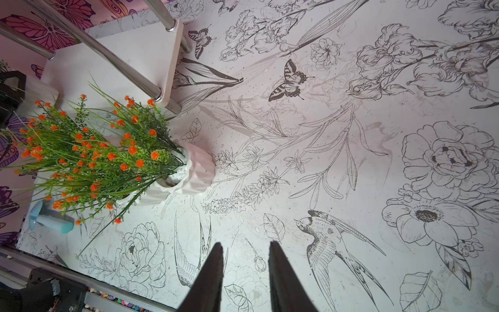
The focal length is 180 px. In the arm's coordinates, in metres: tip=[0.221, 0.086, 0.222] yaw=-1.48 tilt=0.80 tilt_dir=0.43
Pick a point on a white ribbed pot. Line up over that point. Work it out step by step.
White ribbed pot: pixel (198, 179)
Where the gripper would land: (288, 222)
Error right in the image: about -0.143 m
Error up in the image: about 0.066 m
Image right, in the arm's axes = (cos(yaw), sin(yaw)) = (cos(-1.48), sin(-1.48)) = (0.091, -0.996)
Image up, in the arm's axes = (-sin(yaw), cos(yaw)) = (0.996, 0.091)
Move = error right * image right + error up * image up = -0.143 * (0.091, -0.996) + 0.066 * (0.996, 0.091) = (0.053, 0.148) m
Goal = tip + move = (0.221, 0.086) + (0.053, 0.148) = (0.274, 0.234) m
Length of the move = sqrt(0.053^2 + 0.148^2) = 0.157 m
Already lined up (within 0.02 m)? 0.157 >= 0.02, so no
